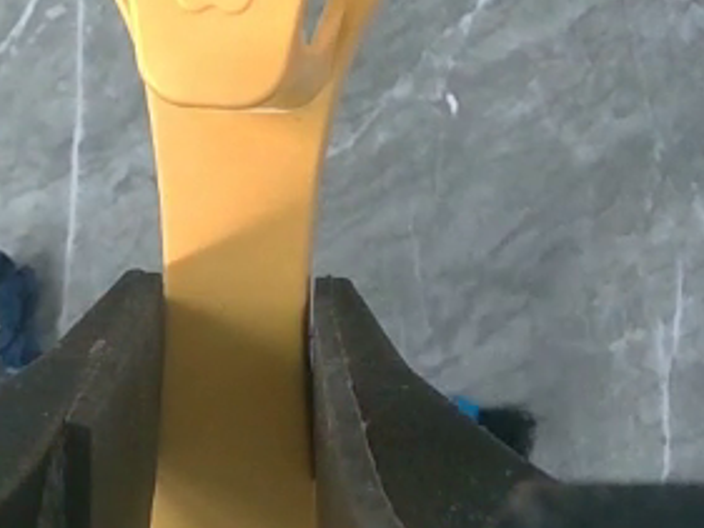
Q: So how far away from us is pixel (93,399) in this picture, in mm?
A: Around 97 millimetres.
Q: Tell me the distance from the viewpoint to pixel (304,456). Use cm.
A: 13.5 centimetres, roughly.
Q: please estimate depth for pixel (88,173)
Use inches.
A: I'd say 17.3 inches.
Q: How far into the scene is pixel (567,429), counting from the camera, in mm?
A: Its depth is about 392 millimetres.
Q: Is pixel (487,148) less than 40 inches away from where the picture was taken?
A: Yep
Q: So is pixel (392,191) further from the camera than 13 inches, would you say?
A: Yep
